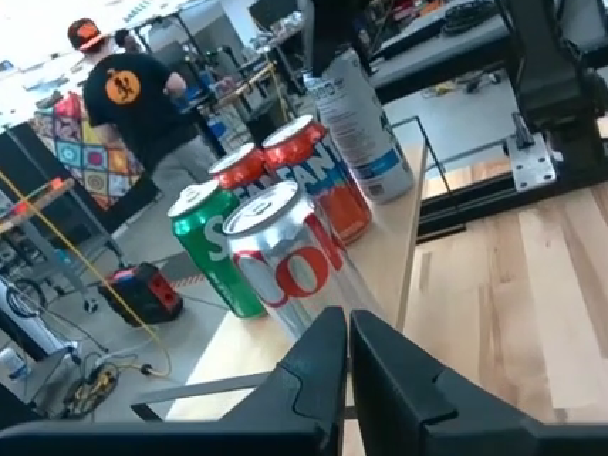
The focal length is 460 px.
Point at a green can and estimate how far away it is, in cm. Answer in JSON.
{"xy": [205, 205], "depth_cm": 38.4}
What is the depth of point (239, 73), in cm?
475.6
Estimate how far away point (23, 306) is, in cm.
307.1
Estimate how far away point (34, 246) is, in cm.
376.4
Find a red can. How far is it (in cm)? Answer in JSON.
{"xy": [239, 171], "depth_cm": 44.4}
